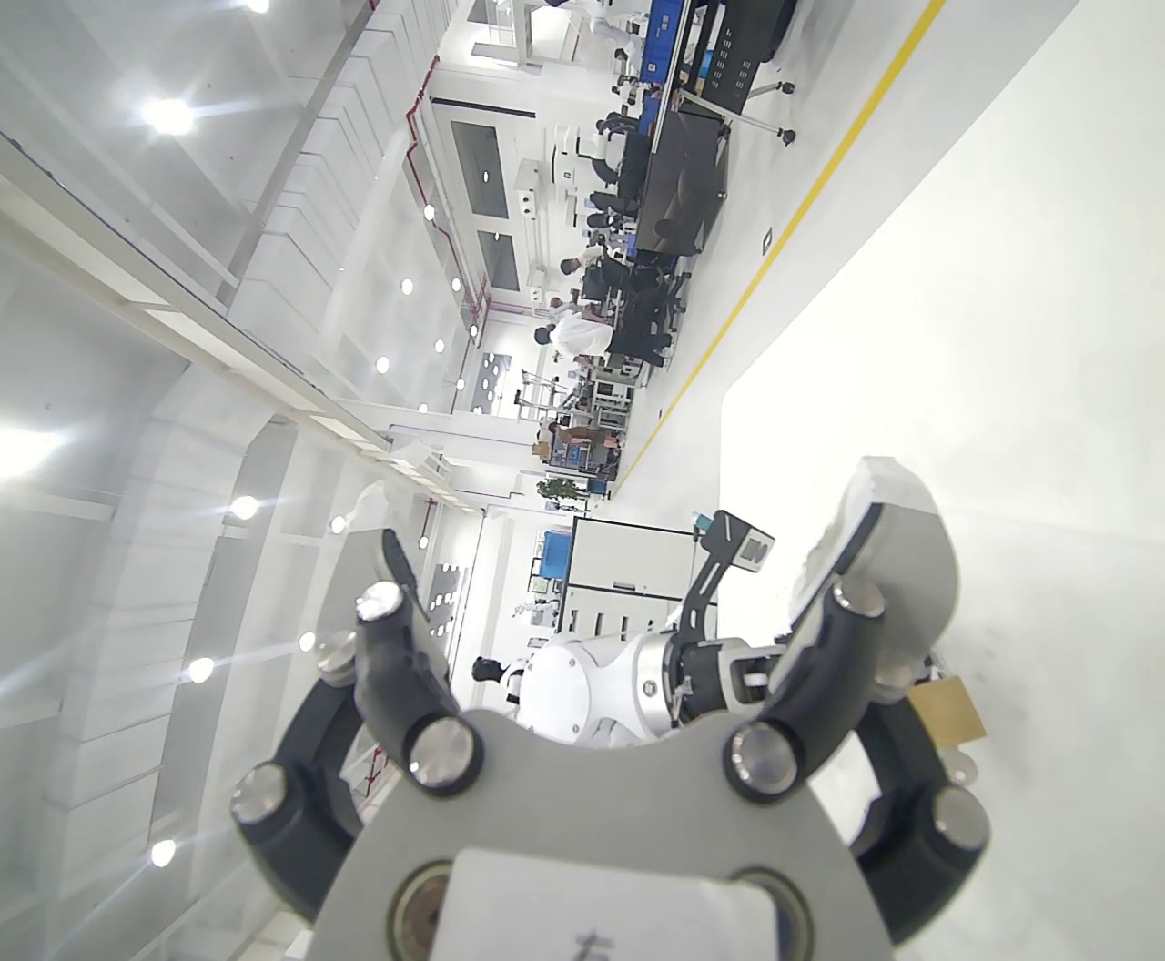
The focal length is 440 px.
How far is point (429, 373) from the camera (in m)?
6.38
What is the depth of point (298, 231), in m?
3.30
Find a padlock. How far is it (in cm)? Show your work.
Location: (947, 711)
Edges: (930, 681), (962, 744)
Apparent size = √((962 - 930)² + (744 - 681)²) = 71 px
True size ≈ 3.6 cm
Distance = focal length · true size / apparent size = 440 · 3.6 / 71 = 22.3 cm
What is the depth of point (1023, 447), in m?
0.26
